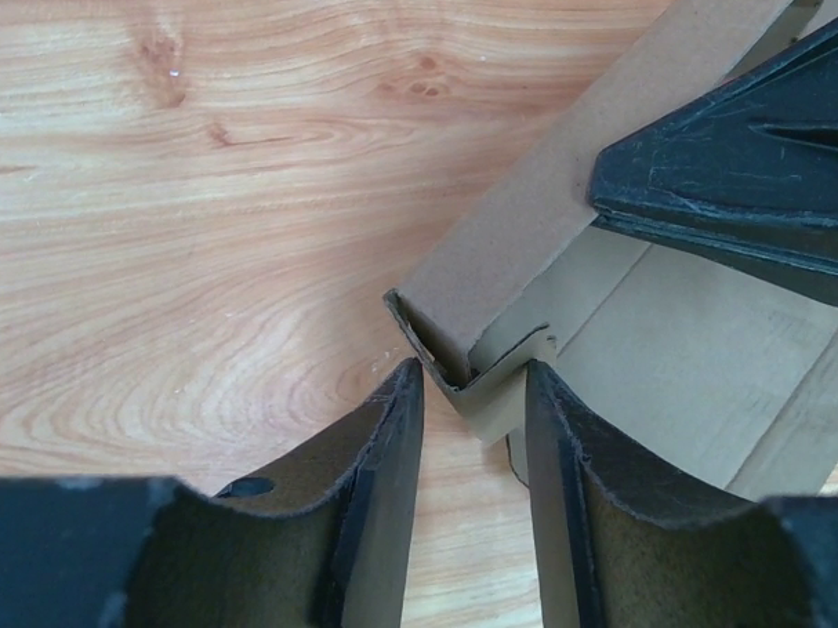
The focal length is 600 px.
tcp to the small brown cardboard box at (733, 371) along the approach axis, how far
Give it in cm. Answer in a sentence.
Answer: To be level with the small brown cardboard box at (733, 371), the gripper must still advance 4.0 cm.
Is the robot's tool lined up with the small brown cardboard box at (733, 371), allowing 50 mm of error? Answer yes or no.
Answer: no
